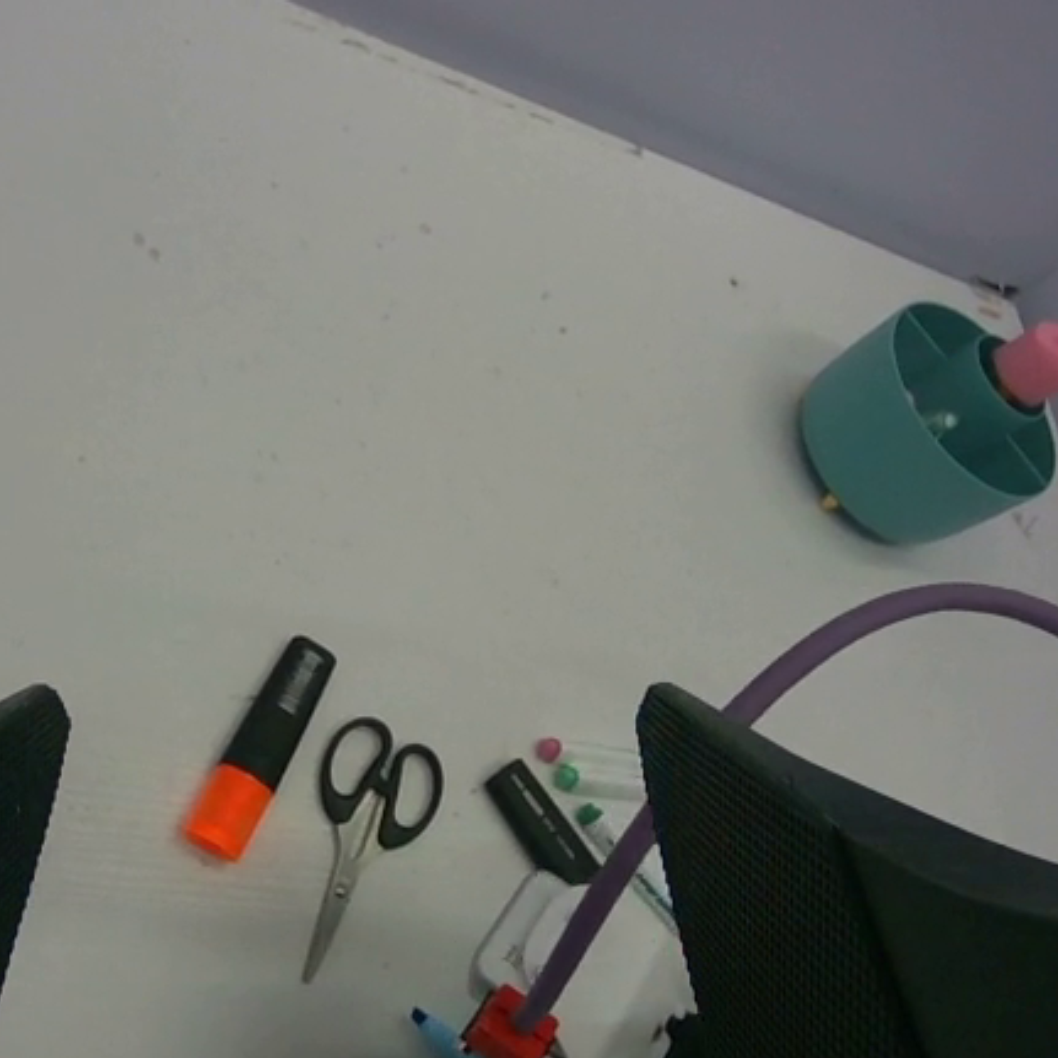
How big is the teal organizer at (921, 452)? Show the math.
Physical size ~ 13.8 cm
Edges: (866, 337), (978, 522)
Apparent size = sqrt((978 - 866)**2 + (522 - 337)**2) = 216 px
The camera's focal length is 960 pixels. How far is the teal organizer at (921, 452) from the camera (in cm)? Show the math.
Distance = focal length * physical size / apparent size = 960 * 13.8 / 216 = 61.3 cm
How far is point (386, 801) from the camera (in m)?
0.43
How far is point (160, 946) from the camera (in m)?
0.38
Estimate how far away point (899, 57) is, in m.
0.70
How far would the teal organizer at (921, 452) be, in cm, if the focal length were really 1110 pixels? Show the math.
Distance = focal length * physical size / apparent size = 1110 * 13.8 / 216 = 70.9 cm
